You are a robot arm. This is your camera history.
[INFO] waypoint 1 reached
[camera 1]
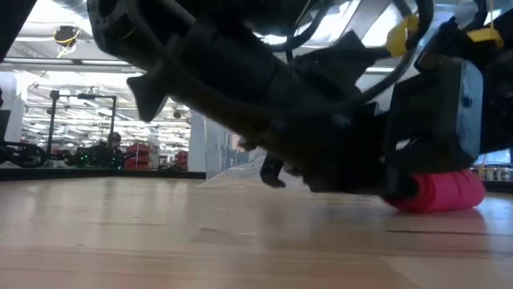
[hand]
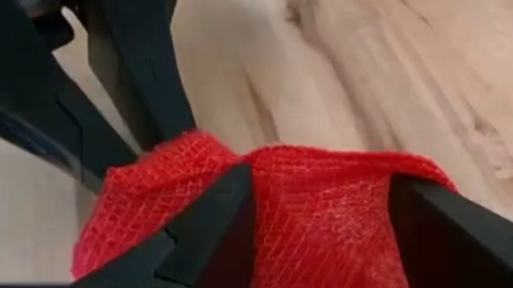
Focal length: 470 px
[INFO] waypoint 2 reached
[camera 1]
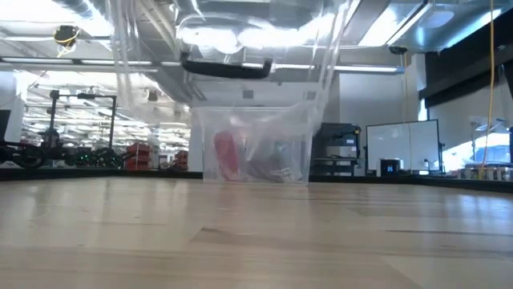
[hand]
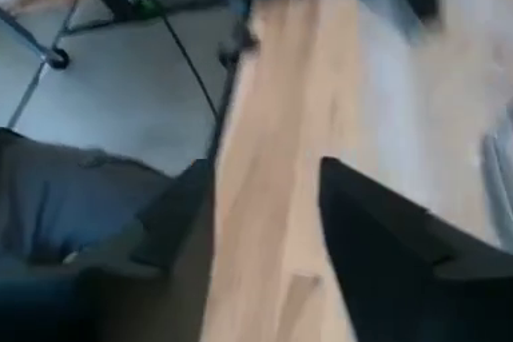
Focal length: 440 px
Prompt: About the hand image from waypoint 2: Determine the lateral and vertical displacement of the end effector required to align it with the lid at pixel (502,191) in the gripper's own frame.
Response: right 20.2 cm, down 12.2 cm

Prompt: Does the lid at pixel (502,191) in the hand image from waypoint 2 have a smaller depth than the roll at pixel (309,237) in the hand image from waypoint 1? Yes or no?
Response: no

